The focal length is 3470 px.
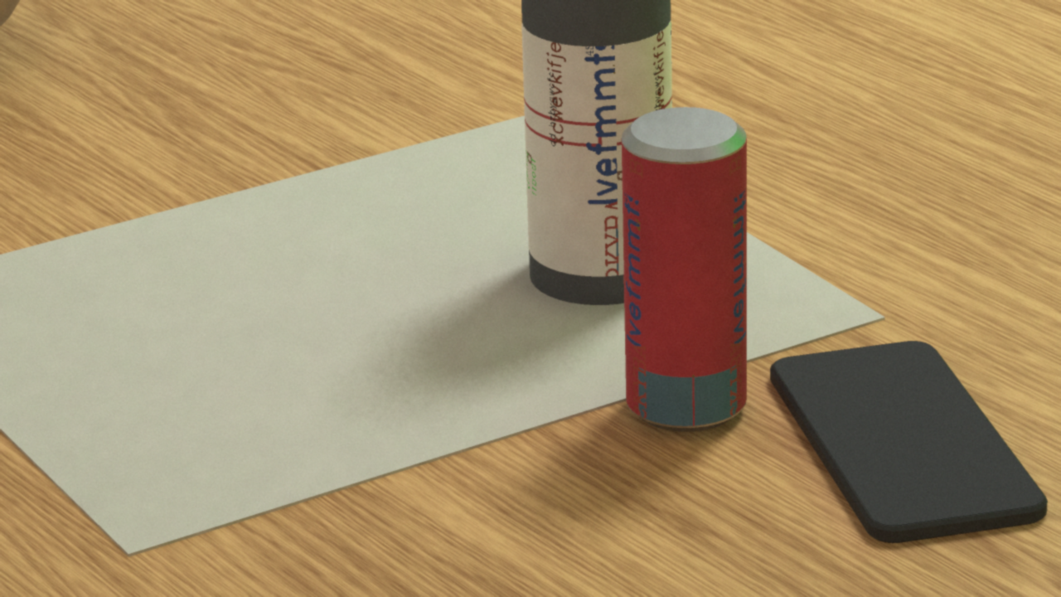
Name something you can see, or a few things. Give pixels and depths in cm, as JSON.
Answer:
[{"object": "phone", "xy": [906, 442], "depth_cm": 148.3}]

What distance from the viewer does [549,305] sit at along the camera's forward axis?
5.334 feet

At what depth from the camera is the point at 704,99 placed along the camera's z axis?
1.846 metres

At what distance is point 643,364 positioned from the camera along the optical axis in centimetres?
150.1

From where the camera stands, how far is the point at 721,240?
57.90 inches

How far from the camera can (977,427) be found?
149.3 centimetres

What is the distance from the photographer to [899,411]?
1508 mm

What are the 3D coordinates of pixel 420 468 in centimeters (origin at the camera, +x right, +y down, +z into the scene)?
(-4.7, 7.3, 149.1)

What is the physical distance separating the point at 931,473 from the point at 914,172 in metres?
0.328

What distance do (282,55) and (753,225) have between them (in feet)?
1.123

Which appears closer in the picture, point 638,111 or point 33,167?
point 638,111

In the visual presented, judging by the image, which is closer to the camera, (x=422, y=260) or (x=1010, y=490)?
(x=1010, y=490)

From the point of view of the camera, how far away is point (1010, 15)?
194.1cm

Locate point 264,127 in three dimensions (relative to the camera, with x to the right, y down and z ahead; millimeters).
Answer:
(-140, -90, 1828)

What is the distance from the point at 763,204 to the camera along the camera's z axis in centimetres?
172.4

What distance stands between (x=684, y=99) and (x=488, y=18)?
162mm

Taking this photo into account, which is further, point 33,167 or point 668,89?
point 33,167

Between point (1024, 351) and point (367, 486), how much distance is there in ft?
1.028
